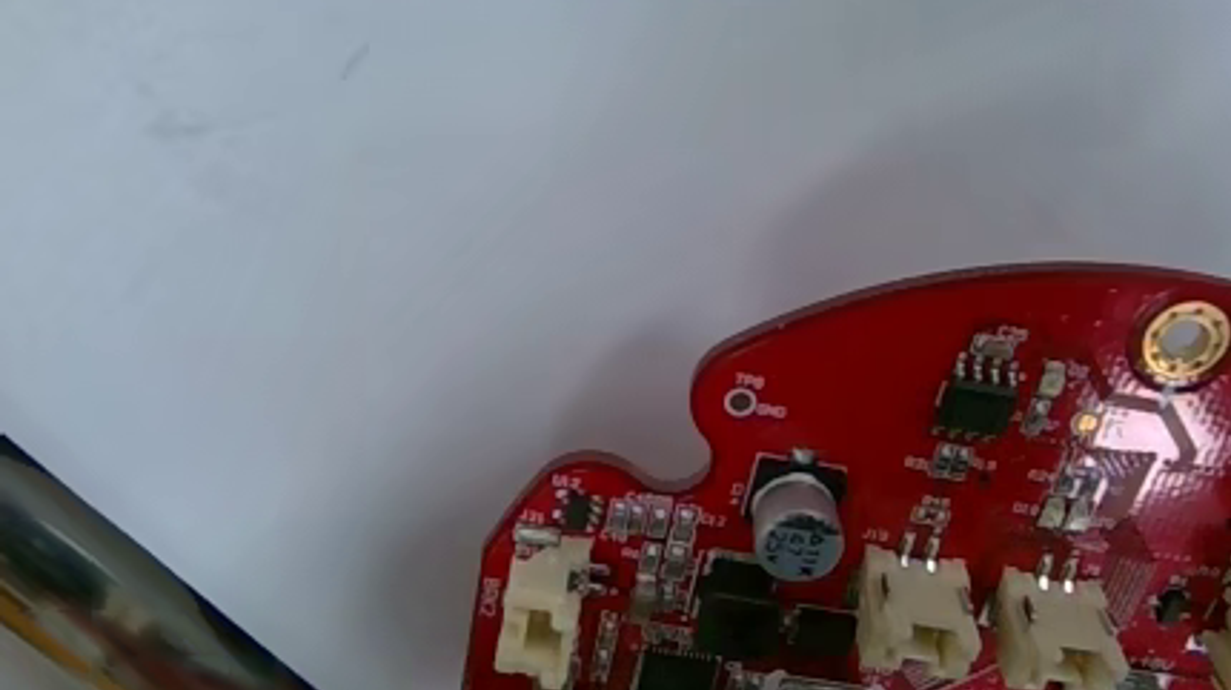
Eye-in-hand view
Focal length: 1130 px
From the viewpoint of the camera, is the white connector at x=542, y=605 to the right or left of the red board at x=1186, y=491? left
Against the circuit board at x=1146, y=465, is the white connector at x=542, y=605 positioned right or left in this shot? left
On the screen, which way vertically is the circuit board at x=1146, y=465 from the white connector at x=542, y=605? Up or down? up
